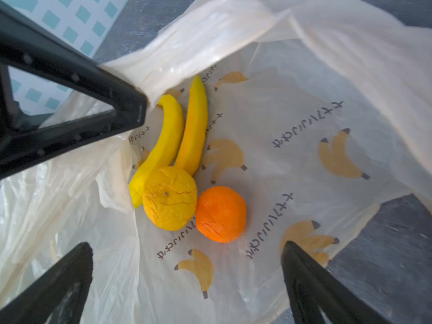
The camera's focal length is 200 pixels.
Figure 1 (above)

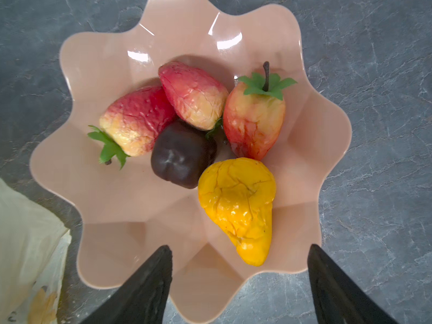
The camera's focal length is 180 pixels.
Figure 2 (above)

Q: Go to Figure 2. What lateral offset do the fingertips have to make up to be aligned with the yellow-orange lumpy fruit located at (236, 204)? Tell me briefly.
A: Should be 3 mm left.
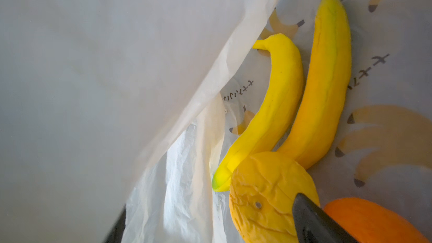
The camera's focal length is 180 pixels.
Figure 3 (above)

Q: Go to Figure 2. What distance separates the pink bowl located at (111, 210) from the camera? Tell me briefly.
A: Approximately 178 mm.
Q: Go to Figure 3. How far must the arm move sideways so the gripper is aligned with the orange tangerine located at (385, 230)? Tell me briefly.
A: 99 mm right, roughly.
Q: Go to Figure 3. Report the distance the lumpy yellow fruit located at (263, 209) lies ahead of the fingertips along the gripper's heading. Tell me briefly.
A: Around 13 mm to go.
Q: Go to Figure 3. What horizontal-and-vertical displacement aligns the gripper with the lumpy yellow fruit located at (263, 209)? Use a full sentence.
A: Move 35 mm right and 19 mm down to align with the lumpy yellow fruit located at (263, 209).
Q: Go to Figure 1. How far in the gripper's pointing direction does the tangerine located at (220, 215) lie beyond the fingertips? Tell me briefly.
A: Roughly 105 mm ahead of the tips.
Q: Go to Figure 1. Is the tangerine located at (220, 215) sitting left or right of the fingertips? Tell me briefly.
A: Going by the photo, right.
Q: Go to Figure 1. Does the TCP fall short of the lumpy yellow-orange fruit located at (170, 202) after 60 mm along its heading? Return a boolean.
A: True
